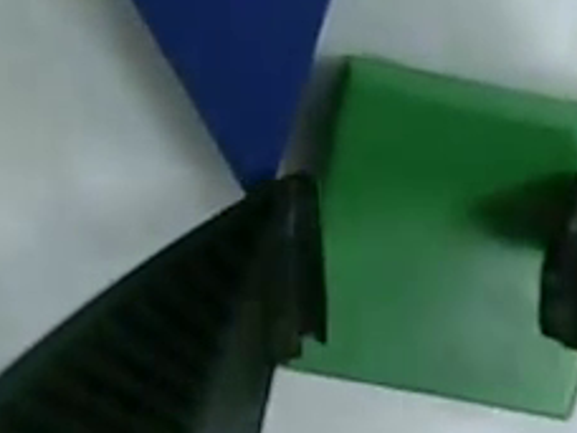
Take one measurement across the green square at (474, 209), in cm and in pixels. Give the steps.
Physical size ≈ 3.7 cm
Opposite edges: (435, 395), (500, 86)
Apparent size = √((500 − 435)² + (395 − 86)²) = 316 px
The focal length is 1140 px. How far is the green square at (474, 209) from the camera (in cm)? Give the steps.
Depth = focal length × physical size / apparent size = 1140 × 3.7 / 316 = 13.3 cm
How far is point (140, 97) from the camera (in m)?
0.127
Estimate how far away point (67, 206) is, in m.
0.131
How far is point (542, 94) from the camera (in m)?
0.127
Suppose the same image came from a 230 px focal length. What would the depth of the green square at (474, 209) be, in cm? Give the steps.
Depth = focal length × physical size / apparent size = 230 × 3.7 / 316 = 2.7 cm
